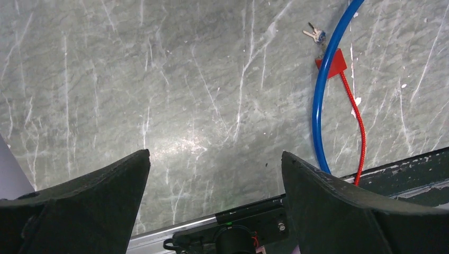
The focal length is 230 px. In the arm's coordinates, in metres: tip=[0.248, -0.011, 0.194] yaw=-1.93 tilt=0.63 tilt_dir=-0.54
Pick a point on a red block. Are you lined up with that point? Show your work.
Red block: at (339, 66)
Spot straight below the gripper: (203, 106)
Offset right in the picture ≈ 0.189 m
Offset up in the picture ≈ 0.057 m
Picture right, in the arm's axes = (cos(yaw), sin(yaw)) = (cos(-1.93), sin(-1.93)) = (-0.352, -0.936)
Picture up, in the arm's axes = (-sin(yaw), cos(yaw)) = (0.936, -0.352)
Move = offset right × picture right + offset up × picture up = 0.189 × (-0.352, -0.936) + 0.057 × (0.936, -0.352) = (-0.013, -0.197) m
Goal = tip + move = (0.248, -0.011) + (-0.013, -0.197) = (0.235, -0.208) m
Length of the move = √((-0.013)² + (-0.197)²) = 0.197 m
Lined up (within 0.02 m)? 0.197 ≥ 0.02, so no
